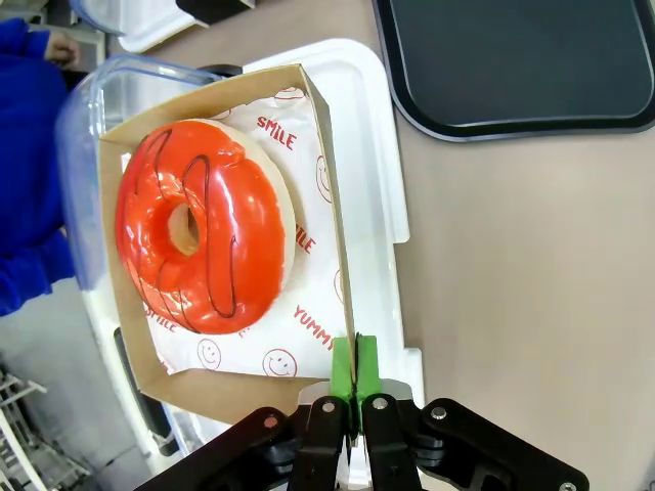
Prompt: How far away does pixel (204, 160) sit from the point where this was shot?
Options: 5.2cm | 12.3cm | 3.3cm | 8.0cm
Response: 12.3cm

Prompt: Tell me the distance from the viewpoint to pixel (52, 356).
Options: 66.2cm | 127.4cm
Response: 127.4cm

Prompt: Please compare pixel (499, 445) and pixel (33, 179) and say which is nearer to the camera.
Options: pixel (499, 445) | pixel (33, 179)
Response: pixel (499, 445)

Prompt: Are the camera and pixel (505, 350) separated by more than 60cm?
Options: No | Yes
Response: No

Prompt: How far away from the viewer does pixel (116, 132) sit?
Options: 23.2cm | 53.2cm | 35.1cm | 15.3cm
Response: 15.3cm

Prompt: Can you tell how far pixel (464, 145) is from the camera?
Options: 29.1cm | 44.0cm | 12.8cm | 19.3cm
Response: 29.1cm

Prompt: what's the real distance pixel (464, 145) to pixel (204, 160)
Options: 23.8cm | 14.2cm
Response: 23.8cm

